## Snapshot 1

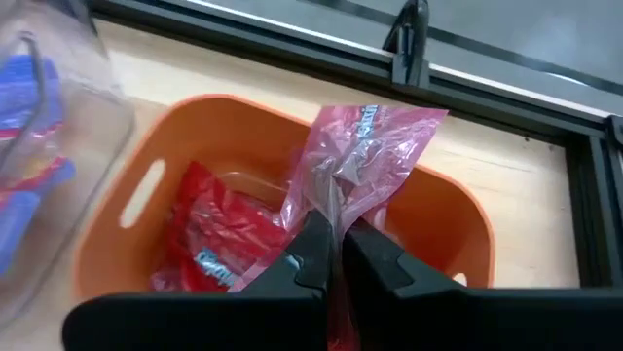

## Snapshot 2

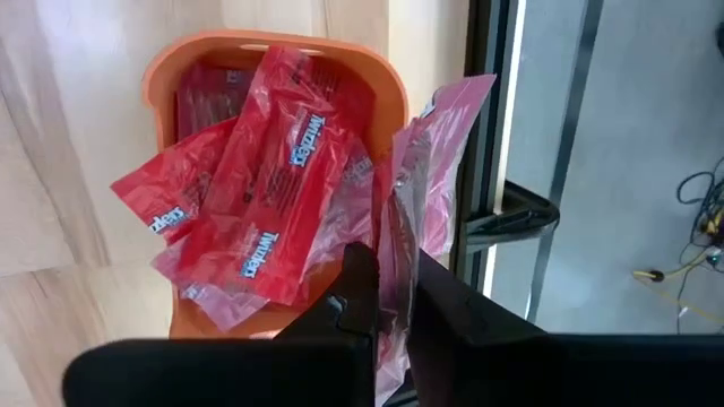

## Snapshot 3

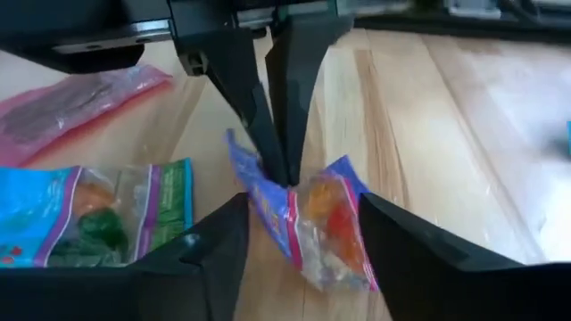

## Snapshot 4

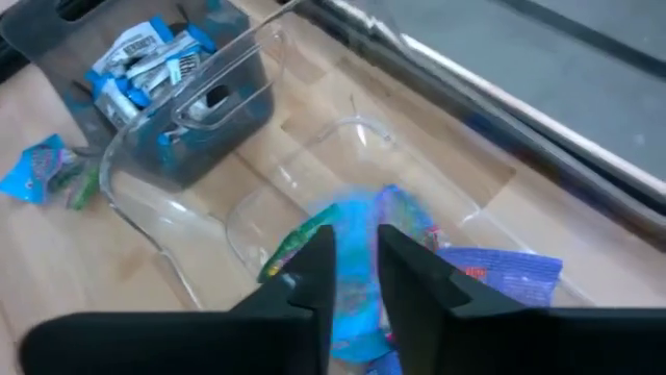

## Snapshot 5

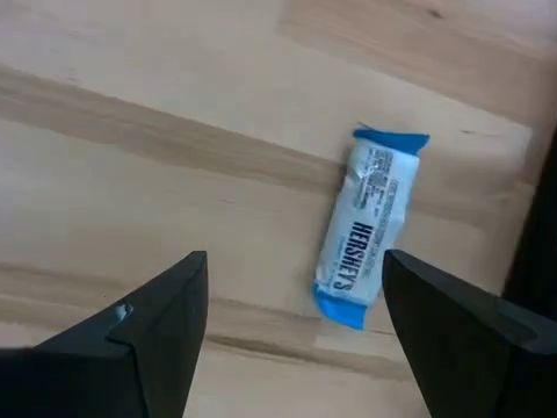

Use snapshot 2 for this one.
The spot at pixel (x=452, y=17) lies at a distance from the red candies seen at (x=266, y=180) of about 6 in.
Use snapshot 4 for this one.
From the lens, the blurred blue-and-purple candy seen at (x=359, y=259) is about 8 in away.
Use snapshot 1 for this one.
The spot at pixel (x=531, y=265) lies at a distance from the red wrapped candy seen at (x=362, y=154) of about 6 in.
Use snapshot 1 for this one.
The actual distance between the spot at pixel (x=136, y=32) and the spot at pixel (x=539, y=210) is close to 12 in.
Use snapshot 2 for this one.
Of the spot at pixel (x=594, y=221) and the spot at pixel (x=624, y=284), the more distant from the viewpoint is the spot at pixel (x=624, y=284).
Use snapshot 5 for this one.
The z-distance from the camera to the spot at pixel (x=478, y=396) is 3 in.
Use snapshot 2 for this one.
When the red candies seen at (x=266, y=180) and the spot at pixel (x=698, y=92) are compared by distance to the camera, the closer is the red candies seen at (x=266, y=180).
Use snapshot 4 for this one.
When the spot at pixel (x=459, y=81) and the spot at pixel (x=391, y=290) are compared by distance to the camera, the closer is the spot at pixel (x=391, y=290).
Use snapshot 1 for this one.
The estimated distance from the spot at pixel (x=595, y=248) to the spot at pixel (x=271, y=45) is 10 in.
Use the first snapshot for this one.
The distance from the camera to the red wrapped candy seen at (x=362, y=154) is 4 in.
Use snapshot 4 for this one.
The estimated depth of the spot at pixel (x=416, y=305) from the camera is 3 in.
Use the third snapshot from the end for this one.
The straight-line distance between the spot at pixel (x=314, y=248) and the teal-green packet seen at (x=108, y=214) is 4 in.
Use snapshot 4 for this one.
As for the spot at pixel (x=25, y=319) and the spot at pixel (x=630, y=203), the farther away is the spot at pixel (x=25, y=319).
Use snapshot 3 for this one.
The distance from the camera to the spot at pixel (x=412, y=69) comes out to 10 in.
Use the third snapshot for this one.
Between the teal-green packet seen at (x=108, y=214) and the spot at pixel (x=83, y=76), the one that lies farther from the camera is the spot at pixel (x=83, y=76).
